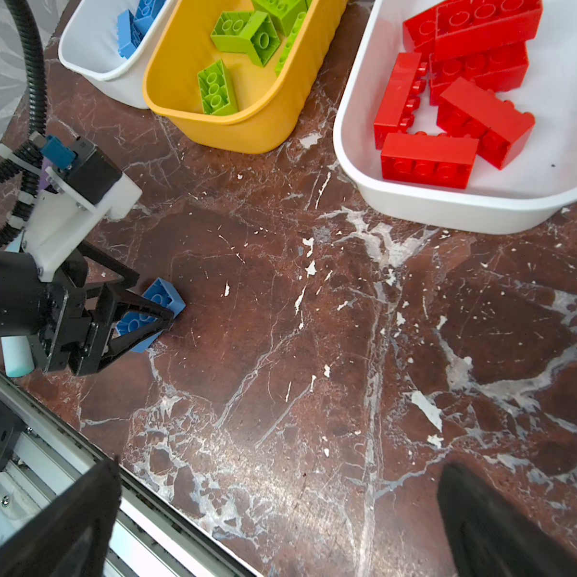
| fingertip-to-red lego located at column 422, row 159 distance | 22.8 centimeters |
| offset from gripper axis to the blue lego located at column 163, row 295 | left by 10.2 centimeters / down by 5.5 centimeters |
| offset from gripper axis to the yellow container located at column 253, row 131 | left by 1.5 centimeters / up by 7.6 centimeters |
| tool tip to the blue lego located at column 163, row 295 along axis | 21.3 centimeters |
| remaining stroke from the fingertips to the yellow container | 25.7 centimeters |
